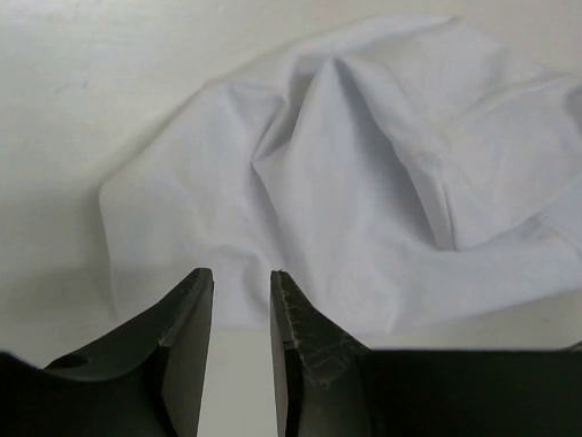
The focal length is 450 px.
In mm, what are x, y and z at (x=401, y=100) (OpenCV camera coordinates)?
(60, -64, 251)

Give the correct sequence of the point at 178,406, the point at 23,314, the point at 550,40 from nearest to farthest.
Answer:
1. the point at 178,406
2. the point at 23,314
3. the point at 550,40

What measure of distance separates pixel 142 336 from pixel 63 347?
0.20 meters

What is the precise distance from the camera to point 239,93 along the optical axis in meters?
0.23

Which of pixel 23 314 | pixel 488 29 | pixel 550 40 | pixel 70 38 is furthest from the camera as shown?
pixel 550 40

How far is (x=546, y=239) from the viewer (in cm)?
32.2

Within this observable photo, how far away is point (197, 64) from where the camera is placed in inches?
9.77

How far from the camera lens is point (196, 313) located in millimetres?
122

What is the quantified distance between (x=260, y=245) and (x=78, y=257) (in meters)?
0.10

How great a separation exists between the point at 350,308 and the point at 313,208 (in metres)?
0.07

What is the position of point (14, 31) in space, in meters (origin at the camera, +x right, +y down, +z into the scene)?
(-0.127, -0.086, 0.199)

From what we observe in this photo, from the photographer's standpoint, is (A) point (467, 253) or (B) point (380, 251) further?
(A) point (467, 253)

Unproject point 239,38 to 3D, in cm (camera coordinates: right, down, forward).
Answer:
(-2.9, -10.2, 25.7)

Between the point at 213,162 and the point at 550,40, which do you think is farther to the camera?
the point at 550,40

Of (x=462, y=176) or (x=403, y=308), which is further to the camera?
(x=403, y=308)

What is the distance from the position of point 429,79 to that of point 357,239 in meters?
0.10

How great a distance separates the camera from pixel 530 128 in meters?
0.29

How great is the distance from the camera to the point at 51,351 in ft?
0.80

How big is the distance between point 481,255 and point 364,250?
9.1 centimetres

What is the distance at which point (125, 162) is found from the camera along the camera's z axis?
0.24m

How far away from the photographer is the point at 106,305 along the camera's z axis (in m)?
0.26

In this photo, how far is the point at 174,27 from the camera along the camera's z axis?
23.6cm

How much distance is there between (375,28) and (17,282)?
0.850 ft
